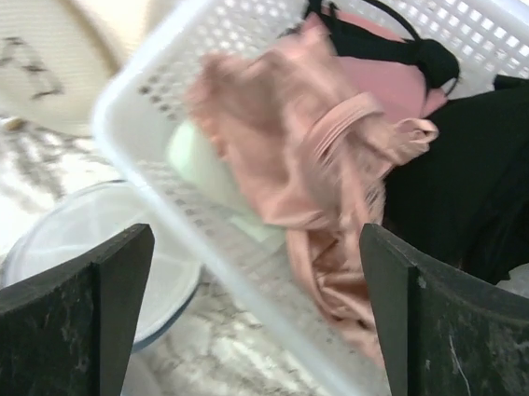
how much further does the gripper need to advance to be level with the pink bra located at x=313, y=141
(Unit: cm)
8.7 cm
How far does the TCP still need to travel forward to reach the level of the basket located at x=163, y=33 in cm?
18.8 cm
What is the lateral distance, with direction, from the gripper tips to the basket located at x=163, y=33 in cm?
left by 7.0 cm
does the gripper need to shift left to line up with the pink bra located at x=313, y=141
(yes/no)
no
